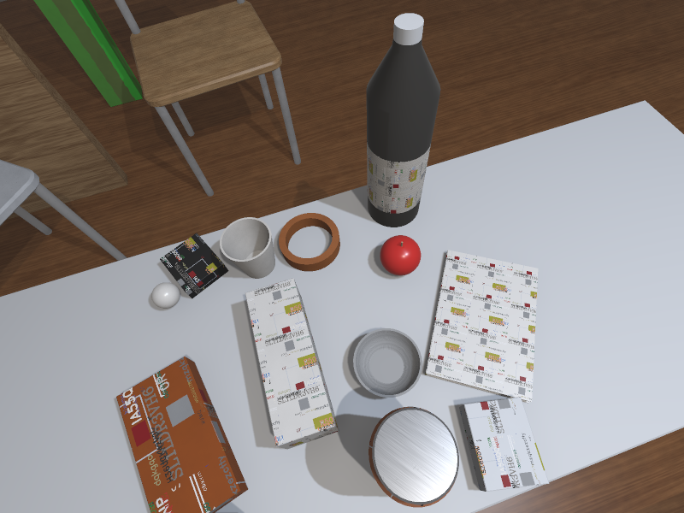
Operator: Roughly how far is the box at <194, 265> from the ball at <165, 295> in the actual scene? Reply in plain English.
Robot: Just about 6.2 centimeters.
Operator: Find the distance between point <467, 283> and the camera. Reply in plain English.
Robot: About 56.1 centimeters.
Operator: Can you estimate how far point <423, 231> is from point <499, 377>? Reply in plain English.
Robot: Roughly 25.0 centimeters.
Operator: Point <467, 283> to the bowl at <387, 362>, how far? Reply in plain English.
Robot: That's roughly 16.9 centimeters.
